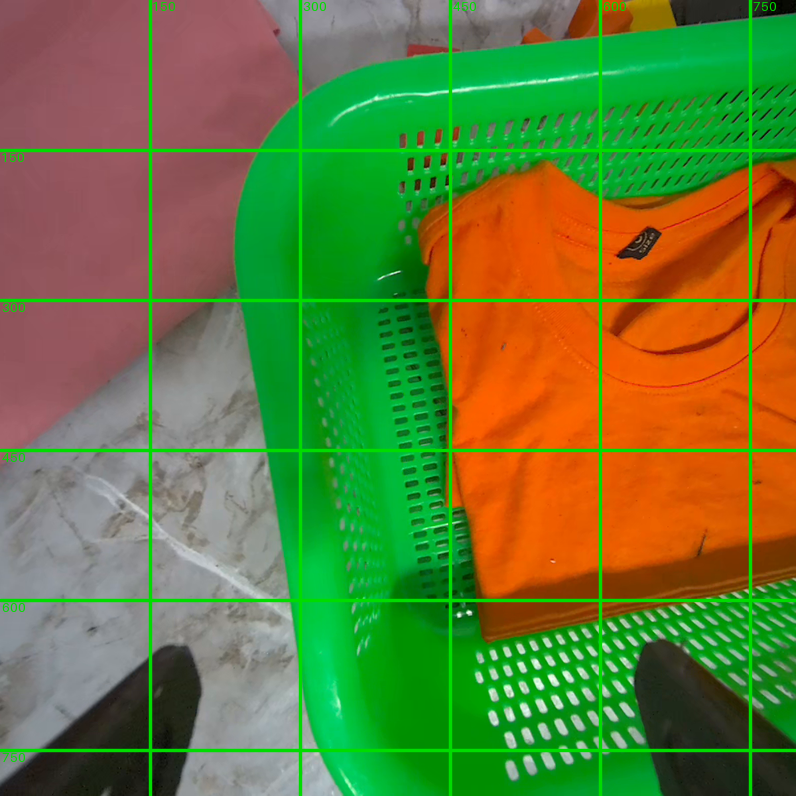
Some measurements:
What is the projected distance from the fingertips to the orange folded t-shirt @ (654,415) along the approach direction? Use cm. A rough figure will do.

The along-axis distance from the fingertips to the orange folded t-shirt @ (654,415) works out to 14 cm.

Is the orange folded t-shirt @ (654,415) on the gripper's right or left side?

Measured against the claw, the orange folded t-shirt @ (654,415) lies right.

